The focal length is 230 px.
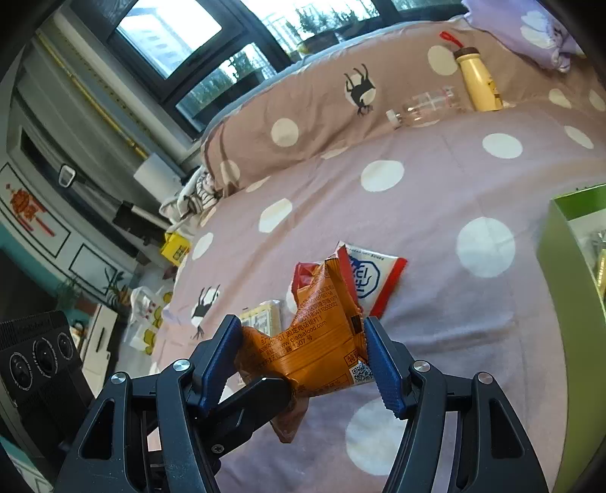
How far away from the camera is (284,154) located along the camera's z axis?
0.527 meters

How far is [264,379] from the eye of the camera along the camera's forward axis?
0.081 m

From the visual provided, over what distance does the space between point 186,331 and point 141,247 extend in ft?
4.154

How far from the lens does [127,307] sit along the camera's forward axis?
1.652 metres

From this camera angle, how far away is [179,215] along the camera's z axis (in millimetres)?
621

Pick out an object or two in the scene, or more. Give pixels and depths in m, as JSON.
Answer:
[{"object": "red-and-white packet", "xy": [373, 275], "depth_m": 0.224}, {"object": "orange snack packet", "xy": [318, 341], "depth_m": 0.103}]

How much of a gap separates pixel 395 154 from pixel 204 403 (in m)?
0.390

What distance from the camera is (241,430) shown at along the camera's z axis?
6.9 centimetres

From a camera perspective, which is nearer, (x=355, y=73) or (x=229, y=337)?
(x=229, y=337)

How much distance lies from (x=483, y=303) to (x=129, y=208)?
1470mm

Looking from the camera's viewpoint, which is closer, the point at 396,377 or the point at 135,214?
the point at 396,377

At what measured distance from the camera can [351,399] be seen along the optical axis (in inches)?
6.89

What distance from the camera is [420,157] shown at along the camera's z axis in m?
0.296

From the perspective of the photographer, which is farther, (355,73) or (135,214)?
(135,214)

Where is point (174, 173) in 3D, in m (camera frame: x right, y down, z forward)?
(-0.633, -0.424, 0.978)

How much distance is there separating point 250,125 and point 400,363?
22.83 inches

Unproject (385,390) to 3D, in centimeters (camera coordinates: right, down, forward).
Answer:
(3.3, 5.2, 7.8)

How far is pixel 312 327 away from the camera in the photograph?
105 millimetres
